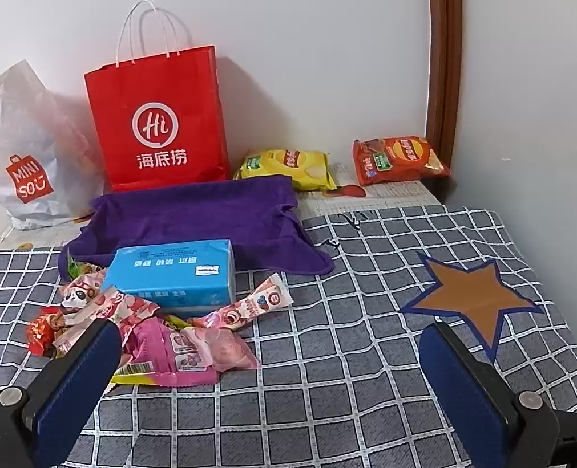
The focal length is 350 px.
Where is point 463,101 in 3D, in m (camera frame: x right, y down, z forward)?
(0.385, -0.284, 0.659)

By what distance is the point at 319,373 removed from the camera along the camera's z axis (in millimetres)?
356

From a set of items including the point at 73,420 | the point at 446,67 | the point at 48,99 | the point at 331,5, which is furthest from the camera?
the point at 446,67

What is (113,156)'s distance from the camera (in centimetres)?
60.5

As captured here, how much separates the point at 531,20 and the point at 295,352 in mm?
587

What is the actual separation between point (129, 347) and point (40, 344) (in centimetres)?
14.5

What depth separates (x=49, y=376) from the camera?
0.07 metres

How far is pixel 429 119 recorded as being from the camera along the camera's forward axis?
0.77 meters

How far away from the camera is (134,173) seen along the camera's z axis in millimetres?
633

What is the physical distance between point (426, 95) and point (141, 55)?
627 mm

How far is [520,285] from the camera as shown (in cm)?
43.1

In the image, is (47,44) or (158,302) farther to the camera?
(47,44)

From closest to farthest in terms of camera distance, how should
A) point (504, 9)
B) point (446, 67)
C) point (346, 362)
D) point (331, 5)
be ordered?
1. point (346, 362)
2. point (504, 9)
3. point (331, 5)
4. point (446, 67)

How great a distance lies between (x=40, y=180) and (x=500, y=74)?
88.1 cm

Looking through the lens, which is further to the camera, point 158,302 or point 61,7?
point 61,7

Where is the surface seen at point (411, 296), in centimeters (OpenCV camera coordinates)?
(16.0, 8.2, 43.4)

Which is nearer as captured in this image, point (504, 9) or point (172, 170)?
point (504, 9)

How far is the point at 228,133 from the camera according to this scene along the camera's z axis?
723 millimetres

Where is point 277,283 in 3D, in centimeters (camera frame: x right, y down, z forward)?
(-1.3, 5.9, 41.9)

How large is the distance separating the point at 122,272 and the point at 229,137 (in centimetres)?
42.1

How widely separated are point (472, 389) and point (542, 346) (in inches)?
15.46

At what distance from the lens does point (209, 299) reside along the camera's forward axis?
0.41 meters

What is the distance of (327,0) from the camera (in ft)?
1.85
